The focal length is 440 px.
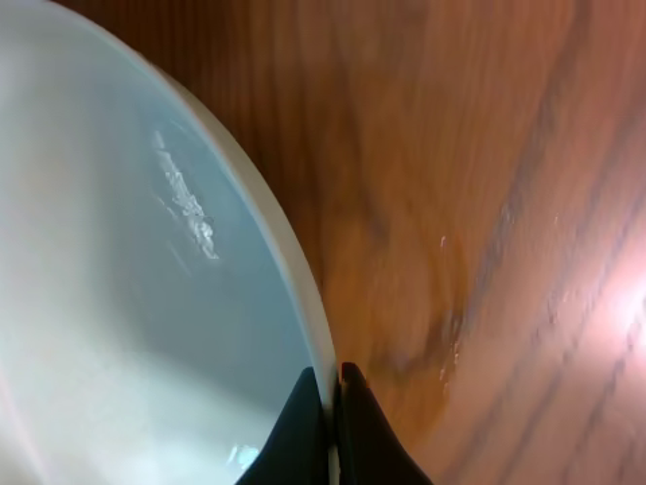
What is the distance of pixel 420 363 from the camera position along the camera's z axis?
165 mm

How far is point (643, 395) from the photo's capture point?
144 millimetres

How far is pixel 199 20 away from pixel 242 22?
19 millimetres

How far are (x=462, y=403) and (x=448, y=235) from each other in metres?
0.06

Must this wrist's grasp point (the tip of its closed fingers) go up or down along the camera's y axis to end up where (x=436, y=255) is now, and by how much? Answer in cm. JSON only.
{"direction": "up", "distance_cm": 3.0}

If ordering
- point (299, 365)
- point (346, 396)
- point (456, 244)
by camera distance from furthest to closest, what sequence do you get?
1. point (456, 244)
2. point (299, 365)
3. point (346, 396)

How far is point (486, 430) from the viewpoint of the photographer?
0.529 ft

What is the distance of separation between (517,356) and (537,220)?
0.158ft

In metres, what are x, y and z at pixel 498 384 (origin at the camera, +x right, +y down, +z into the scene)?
(0.063, 0.051, 0.157)

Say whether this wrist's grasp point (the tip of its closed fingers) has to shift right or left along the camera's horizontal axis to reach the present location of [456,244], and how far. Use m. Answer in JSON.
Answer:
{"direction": "right", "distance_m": 0.048}

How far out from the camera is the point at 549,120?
13.8 cm

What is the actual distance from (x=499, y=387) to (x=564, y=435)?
0.03 meters

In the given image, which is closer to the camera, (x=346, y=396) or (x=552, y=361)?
(x=346, y=396)

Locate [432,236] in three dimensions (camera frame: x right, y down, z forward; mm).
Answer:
(39, -2, 156)

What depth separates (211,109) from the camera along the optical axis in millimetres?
171

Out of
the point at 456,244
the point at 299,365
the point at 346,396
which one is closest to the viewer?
the point at 346,396

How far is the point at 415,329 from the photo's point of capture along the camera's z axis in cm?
16.3

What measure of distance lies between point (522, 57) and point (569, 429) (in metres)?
0.13

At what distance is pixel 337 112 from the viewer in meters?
0.16

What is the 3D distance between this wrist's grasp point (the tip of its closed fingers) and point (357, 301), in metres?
0.07

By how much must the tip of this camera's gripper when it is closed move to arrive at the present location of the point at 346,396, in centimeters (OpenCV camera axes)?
(0.5, -0.6, -1.5)

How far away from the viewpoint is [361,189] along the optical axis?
16.0 cm

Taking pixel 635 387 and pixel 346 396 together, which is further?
pixel 635 387

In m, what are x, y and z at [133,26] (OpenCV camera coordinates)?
(-0.077, -0.088, 0.176)

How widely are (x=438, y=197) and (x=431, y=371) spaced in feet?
0.21

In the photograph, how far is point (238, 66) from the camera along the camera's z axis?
166 mm
